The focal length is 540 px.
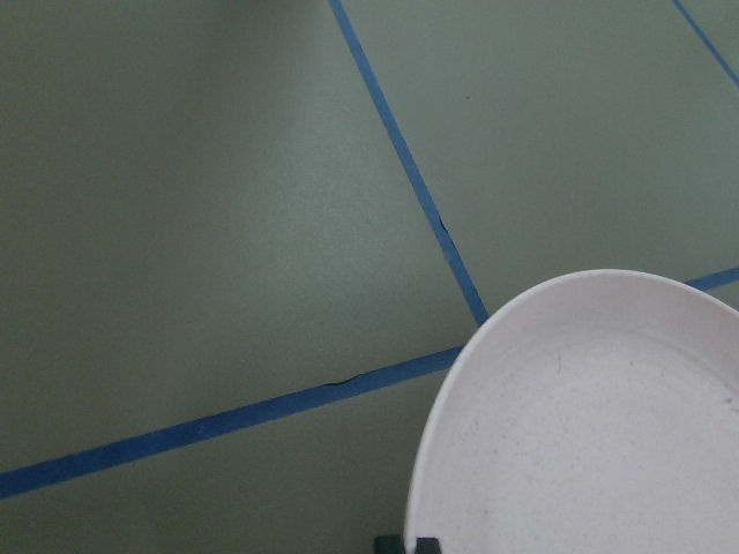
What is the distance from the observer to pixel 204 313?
0.941ft

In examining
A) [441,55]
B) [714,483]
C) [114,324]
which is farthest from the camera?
[441,55]

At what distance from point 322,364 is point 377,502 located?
76mm

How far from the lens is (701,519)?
0.227 meters

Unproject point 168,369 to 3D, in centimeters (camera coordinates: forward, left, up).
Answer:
(26.9, 10.1, -4.5)

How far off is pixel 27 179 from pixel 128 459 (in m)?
0.165

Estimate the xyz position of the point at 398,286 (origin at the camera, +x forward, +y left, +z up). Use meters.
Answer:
(0.327, -0.018, -0.004)

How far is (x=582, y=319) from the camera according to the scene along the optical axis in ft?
0.755

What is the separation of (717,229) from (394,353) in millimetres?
309

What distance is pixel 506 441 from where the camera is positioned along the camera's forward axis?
0.215 m

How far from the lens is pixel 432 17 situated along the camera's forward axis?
455 millimetres

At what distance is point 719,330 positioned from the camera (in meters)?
0.240

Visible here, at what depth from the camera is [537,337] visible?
8.78 inches

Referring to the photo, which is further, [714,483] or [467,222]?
[467,222]

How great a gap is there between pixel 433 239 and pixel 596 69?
0.271 metres

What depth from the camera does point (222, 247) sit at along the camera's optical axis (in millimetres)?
307

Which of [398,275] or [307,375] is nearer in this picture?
[307,375]

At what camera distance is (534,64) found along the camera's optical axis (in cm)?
46.5

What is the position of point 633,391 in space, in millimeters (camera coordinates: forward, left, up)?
(238, -117, -50)

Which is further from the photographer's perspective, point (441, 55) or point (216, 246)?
point (441, 55)

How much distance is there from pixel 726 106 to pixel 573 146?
214 millimetres

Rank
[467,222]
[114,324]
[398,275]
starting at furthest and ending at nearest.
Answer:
1. [467,222]
2. [398,275]
3. [114,324]

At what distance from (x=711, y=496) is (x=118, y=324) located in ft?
0.944
